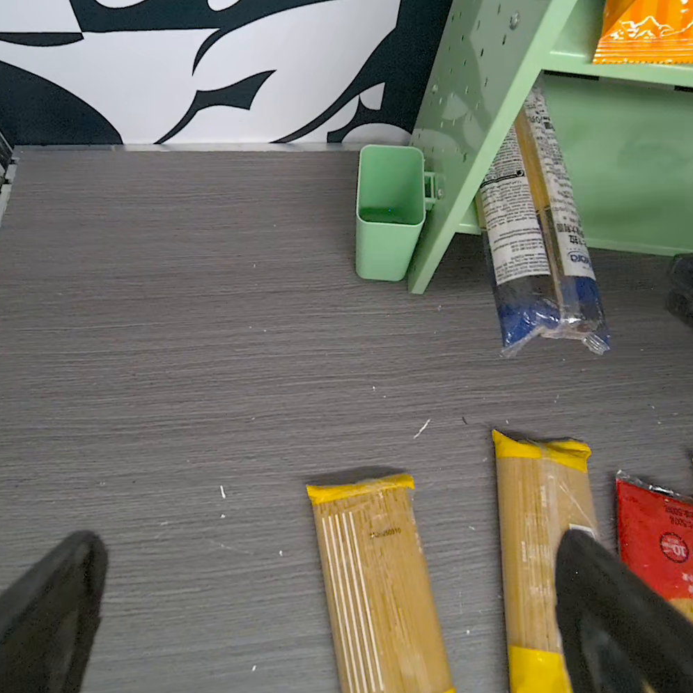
[INFO] L/R of the white label located at (503, 194) w.r.t. gripper: right
[INFO] the white label located at (503, 194) depth estimate: 37.7 cm
[INFO] required lateral move for the small green cup: right
